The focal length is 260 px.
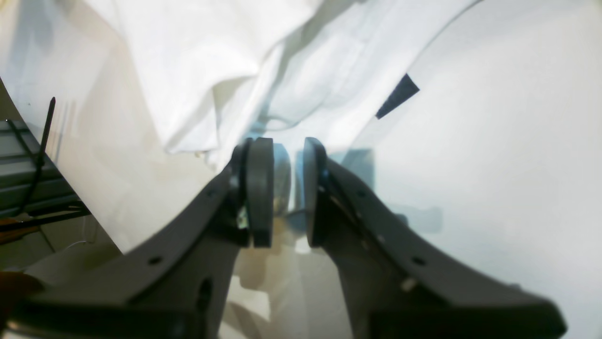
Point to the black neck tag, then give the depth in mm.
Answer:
(398,96), 115 mm

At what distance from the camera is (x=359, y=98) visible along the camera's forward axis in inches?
4.59

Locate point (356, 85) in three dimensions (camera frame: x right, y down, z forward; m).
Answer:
(0.024, -0.037, 0.114)

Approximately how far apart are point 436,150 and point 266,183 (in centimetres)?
7.7

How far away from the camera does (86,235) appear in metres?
1.153

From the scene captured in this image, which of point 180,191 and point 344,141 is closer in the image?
point 344,141

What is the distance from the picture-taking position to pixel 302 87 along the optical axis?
11.4 cm

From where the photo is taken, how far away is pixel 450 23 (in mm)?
105

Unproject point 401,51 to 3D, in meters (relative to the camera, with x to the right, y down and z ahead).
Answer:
(0.043, -0.050, 0.109)

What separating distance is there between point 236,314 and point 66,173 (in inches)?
6.91

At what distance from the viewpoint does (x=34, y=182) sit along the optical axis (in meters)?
0.207

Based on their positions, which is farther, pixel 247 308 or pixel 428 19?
pixel 247 308

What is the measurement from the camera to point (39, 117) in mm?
205

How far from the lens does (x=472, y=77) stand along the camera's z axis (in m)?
0.105

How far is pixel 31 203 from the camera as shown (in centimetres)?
22.3

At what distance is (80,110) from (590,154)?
0.292 m

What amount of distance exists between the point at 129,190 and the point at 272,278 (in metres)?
0.121
